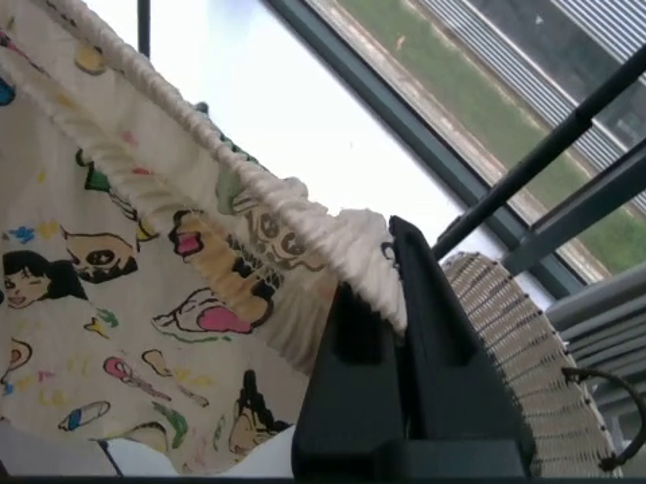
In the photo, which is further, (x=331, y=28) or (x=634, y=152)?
(x=331, y=28)

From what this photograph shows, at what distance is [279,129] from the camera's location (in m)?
1.32

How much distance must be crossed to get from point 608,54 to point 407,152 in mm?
616

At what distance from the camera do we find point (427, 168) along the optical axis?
4.684 ft

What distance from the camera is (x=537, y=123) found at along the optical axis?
4.020 ft

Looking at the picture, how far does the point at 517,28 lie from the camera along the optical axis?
3.784 ft

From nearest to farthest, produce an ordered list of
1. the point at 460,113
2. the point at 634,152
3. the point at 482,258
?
the point at 482,258 < the point at 634,152 < the point at 460,113

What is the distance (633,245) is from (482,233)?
16.31 inches

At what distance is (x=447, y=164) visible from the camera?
139.7cm

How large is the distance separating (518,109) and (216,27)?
1.00 meters

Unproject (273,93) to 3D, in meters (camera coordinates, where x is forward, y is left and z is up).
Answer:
(1.381, 0.151, 0.468)

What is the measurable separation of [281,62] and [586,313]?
1201 mm

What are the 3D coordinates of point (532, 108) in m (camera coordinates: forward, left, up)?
(1.219, -0.608, 0.388)

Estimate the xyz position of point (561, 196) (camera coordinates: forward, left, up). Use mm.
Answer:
(1266, -724, 136)

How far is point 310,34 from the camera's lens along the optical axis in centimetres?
152.3

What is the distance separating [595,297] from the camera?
1061mm

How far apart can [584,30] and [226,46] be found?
104.4 cm

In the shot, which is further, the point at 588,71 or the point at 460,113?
the point at 460,113

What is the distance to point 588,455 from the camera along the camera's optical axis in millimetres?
638

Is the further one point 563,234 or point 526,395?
point 563,234

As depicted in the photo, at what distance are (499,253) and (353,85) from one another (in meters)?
0.75

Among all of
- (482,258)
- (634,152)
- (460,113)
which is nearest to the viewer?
(482,258)

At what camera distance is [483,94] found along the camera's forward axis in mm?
1296
